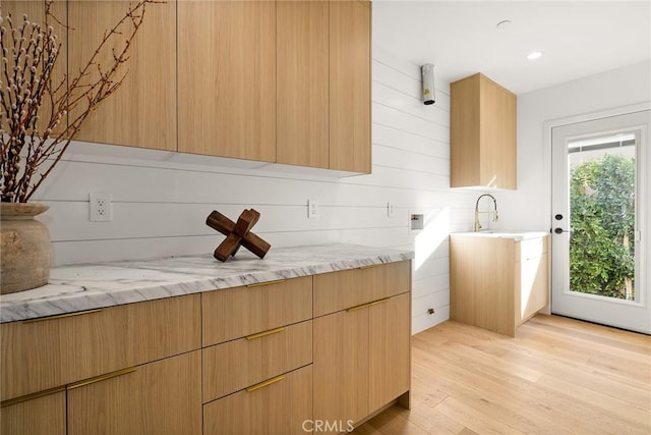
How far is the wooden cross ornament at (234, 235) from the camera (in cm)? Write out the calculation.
Opposite edges: (207, 216), (270, 247)
Physical span ~ 33.3 cm
Span in the image = sqrt((270 - 207)**2 + (247 - 216)**2) = 70 px
Focal length ~ 310 px
Depth = focal length * physical span / span in the image = 310 * 33.3 / 70 = 147.5 cm
